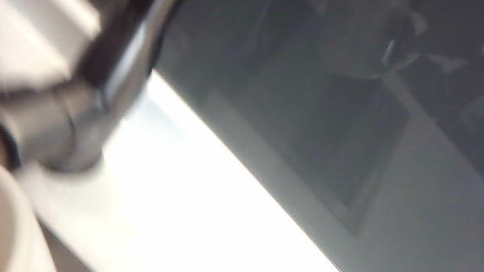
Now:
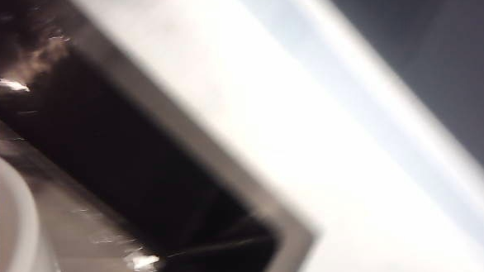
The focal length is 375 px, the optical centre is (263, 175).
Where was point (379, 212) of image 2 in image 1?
out of view
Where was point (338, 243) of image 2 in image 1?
out of view
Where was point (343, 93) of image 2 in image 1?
out of view
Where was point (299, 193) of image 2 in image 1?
out of view
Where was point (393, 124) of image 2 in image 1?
out of view
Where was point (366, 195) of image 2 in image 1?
out of view
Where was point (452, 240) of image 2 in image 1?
out of view
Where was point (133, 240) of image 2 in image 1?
out of view
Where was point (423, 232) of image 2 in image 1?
out of view
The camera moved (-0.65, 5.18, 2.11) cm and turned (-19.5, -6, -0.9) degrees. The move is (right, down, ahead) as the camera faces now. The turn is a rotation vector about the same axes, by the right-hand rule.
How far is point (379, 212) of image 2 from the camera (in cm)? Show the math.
In image 1: out of view, so can't triangulate
Estimated depth ≈ 31.9 cm
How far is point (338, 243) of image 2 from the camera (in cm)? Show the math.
In image 1: out of view, so can't triangulate
Estimated depth ≈ 28.6 cm
